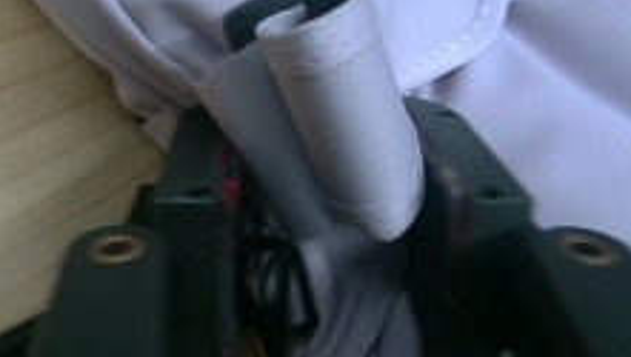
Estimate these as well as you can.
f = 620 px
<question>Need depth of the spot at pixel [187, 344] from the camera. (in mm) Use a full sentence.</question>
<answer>The camera sees the spot at pixel [187, 344] at a depth of 76 mm.</answer>
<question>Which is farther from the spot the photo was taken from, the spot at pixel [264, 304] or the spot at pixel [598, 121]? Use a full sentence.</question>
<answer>From the camera's viewpoint, the farther of the spot at pixel [264, 304] and the spot at pixel [598, 121] is the spot at pixel [598, 121].</answer>
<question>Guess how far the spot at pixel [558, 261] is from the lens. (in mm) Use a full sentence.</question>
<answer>From where the picture was taken, the spot at pixel [558, 261] is about 73 mm away.</answer>
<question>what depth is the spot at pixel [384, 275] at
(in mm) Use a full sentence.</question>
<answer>The z-distance from the camera to the spot at pixel [384, 275] is 92 mm.</answer>
